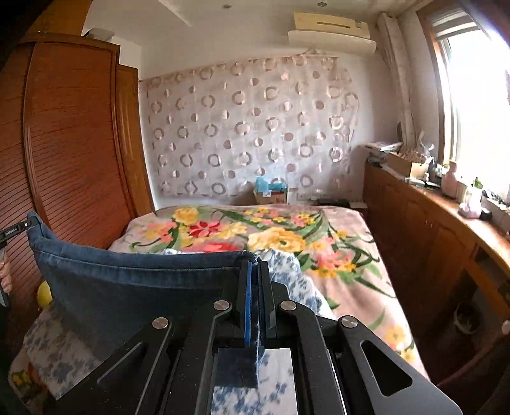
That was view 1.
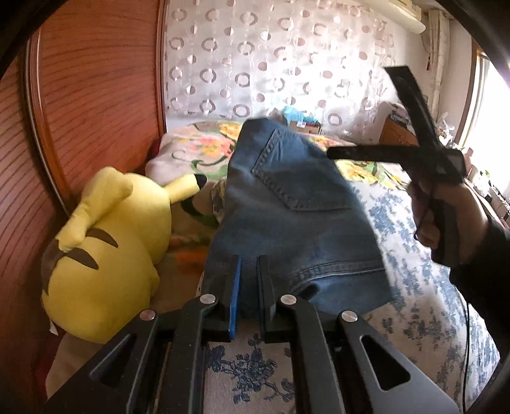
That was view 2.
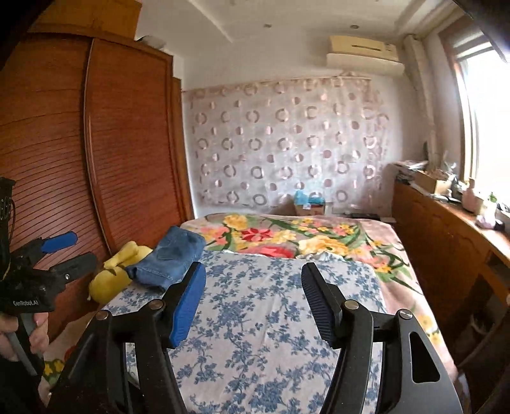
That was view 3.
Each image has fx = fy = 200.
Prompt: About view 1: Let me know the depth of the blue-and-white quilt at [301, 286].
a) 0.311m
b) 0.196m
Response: a) 0.311m

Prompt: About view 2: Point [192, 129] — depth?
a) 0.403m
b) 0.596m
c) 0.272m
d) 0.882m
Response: d) 0.882m

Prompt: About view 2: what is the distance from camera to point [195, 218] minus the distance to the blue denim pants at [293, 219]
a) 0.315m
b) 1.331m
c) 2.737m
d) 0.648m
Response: a) 0.315m

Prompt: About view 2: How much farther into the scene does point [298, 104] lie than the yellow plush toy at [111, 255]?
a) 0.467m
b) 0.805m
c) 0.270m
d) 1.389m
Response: d) 1.389m

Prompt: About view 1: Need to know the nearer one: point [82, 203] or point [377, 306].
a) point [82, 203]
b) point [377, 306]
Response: b) point [377, 306]

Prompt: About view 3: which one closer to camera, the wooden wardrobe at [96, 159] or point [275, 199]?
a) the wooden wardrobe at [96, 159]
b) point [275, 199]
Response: a) the wooden wardrobe at [96, 159]

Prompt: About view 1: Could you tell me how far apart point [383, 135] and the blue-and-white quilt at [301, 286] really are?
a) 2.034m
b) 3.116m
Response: a) 2.034m

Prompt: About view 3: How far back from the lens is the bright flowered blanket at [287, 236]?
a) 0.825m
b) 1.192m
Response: b) 1.192m

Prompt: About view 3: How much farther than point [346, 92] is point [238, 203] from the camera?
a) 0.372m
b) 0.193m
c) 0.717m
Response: c) 0.717m

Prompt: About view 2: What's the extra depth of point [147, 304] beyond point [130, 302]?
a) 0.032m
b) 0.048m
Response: b) 0.048m

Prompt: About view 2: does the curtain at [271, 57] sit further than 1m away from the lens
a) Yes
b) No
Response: a) Yes

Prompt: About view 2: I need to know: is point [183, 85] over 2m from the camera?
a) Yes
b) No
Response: b) No

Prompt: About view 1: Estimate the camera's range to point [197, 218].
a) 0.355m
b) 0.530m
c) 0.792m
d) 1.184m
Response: d) 1.184m

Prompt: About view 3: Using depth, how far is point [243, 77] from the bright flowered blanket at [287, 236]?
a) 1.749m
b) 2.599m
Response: a) 1.749m

